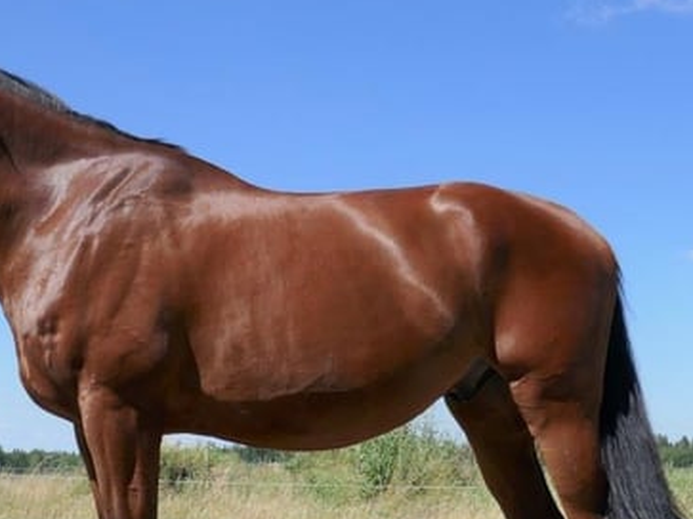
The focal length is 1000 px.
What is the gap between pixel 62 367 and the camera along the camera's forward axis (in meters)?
3.81

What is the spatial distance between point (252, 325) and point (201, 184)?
0.70 metres

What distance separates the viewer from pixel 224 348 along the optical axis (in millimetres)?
3943

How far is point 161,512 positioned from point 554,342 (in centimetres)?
555

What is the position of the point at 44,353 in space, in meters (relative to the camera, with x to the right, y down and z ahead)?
(-1.19, 0.37, 3.84)

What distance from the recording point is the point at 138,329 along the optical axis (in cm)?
381

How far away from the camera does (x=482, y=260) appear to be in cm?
421

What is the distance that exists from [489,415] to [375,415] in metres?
0.75

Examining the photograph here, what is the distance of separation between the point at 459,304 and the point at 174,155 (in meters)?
1.38

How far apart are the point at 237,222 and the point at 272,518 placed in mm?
5145

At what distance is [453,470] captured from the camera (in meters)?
12.5

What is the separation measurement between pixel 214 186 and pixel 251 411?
0.99 metres

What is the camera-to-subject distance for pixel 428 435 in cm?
1281

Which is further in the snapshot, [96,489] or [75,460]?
[75,460]

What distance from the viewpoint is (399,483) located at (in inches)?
472

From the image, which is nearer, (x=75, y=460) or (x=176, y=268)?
(x=176, y=268)

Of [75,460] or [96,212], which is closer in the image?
[96,212]

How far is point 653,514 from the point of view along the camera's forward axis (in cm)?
445

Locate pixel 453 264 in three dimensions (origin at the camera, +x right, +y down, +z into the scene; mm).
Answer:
(437, 23, 4185)

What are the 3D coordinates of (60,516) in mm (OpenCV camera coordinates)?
(-2476, 2214, 8324)

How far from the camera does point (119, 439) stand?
3.75m
